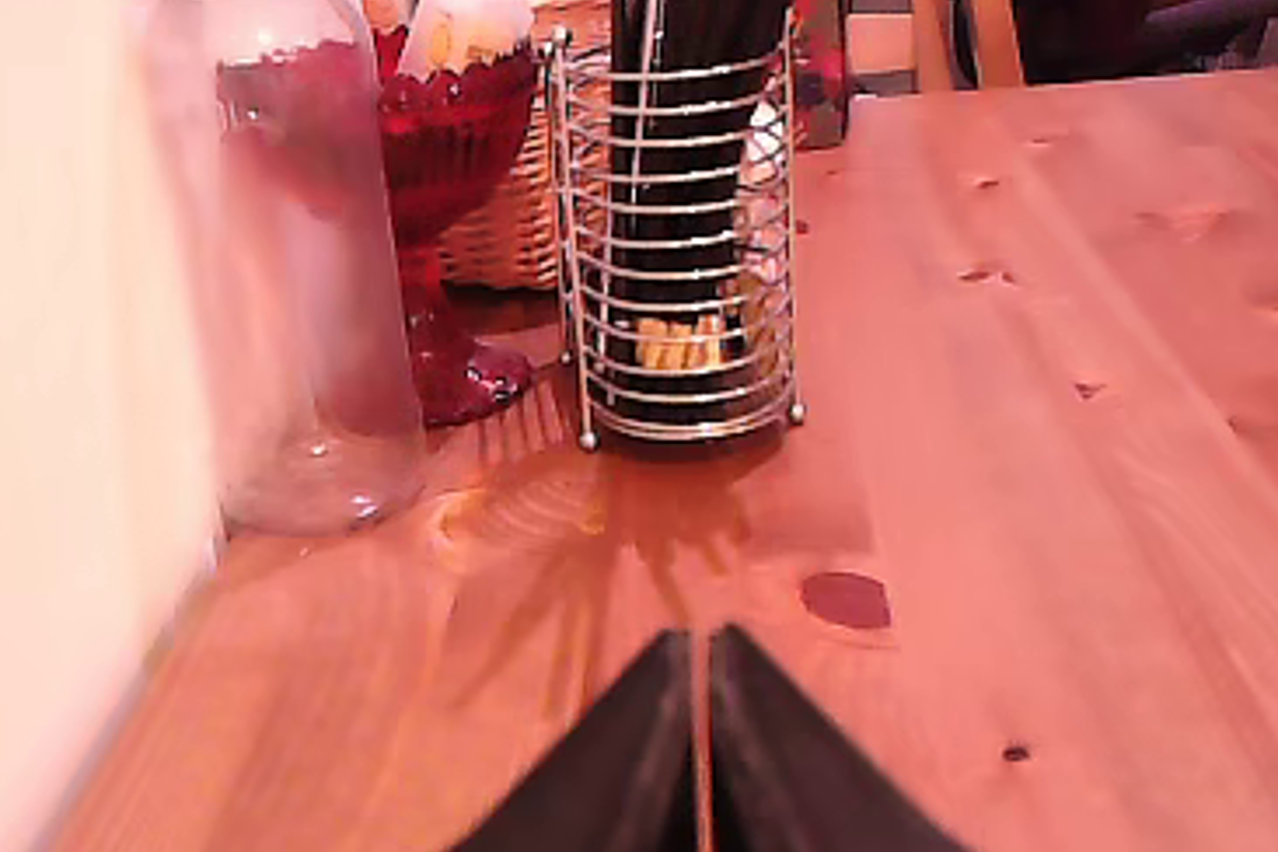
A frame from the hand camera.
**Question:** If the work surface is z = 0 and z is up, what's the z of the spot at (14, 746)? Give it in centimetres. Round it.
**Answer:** 2 centimeters

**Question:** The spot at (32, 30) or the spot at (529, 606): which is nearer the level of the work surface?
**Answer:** the spot at (529, 606)

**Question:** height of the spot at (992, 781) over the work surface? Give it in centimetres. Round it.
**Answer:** 0 centimeters

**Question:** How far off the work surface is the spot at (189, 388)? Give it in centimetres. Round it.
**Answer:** 6 centimeters

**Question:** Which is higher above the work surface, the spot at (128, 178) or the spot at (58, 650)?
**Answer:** the spot at (128, 178)

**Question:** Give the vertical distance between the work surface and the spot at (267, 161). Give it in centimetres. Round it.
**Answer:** 15 centimeters

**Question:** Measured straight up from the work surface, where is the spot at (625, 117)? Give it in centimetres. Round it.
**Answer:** 14 centimeters

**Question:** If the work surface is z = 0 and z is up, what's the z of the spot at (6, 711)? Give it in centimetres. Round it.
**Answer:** 3 centimeters

